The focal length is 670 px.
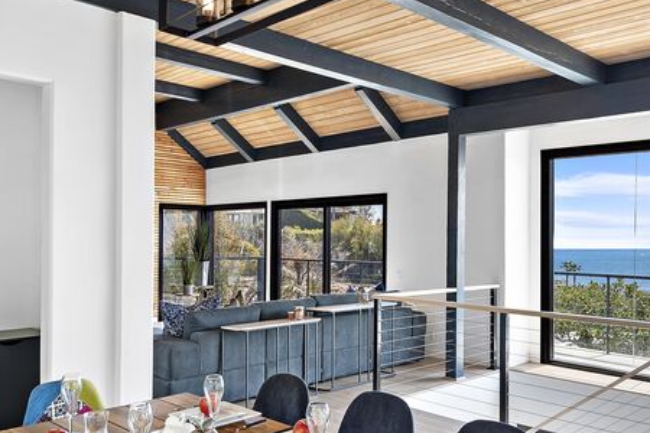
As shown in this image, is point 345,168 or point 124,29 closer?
point 124,29

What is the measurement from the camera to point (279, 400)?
113 inches

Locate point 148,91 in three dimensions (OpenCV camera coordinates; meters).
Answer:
(-1.06, -0.75, 4.10)

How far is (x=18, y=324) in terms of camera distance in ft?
14.9

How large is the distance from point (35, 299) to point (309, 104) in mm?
4489

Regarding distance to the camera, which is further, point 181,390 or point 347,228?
point 347,228

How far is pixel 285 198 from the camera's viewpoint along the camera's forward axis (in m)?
9.40

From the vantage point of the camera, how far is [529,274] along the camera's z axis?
7.49 m

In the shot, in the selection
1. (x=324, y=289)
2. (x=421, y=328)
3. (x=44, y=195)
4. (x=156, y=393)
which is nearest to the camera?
(x=44, y=195)

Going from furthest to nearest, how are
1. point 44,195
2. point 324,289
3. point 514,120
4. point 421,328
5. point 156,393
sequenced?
point 324,289 → point 421,328 → point 514,120 → point 156,393 → point 44,195

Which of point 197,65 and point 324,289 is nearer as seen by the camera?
point 197,65

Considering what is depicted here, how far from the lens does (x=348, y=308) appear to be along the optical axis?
642 centimetres

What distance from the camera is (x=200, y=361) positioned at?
513cm

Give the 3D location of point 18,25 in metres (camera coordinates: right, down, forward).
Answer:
(-1.62, -1.01, 3.63)

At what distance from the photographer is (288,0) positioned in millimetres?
1967

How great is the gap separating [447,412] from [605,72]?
10.1 feet

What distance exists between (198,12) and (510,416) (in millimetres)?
4161

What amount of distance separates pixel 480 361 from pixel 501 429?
532cm

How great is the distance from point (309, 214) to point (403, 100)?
7.75 ft

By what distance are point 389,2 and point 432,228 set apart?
13.4 feet

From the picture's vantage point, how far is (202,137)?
392 inches

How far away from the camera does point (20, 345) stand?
4.09 metres

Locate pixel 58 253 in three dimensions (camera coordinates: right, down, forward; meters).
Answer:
(-1.45, 0.21, 3.70)
